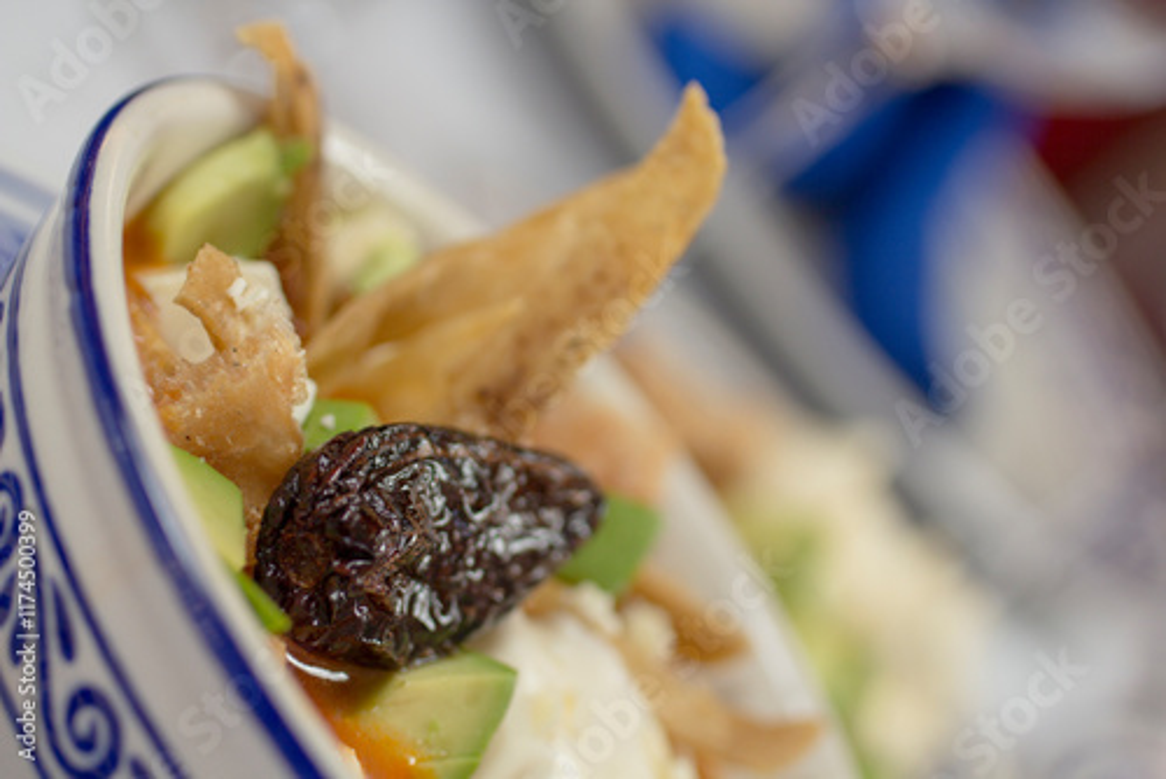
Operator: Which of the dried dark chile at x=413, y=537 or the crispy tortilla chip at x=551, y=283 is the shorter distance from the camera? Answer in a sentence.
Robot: Comparing the dried dark chile at x=413, y=537 with the crispy tortilla chip at x=551, y=283, the nearer to the camera is the dried dark chile.
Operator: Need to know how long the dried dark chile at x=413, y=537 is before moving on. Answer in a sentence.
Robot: The longest side of the dried dark chile at x=413, y=537 is approximately 45 mm.
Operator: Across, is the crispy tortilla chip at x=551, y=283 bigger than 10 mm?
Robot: yes
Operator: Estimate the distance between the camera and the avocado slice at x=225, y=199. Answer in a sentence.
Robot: The depth of the avocado slice at x=225, y=199 is 254 mm.
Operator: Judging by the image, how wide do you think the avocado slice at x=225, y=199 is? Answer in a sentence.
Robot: The real-world width of the avocado slice at x=225, y=199 is close to 16 mm.
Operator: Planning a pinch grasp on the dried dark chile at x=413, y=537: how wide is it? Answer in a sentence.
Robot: In reality, the dried dark chile at x=413, y=537 is 30 mm wide.
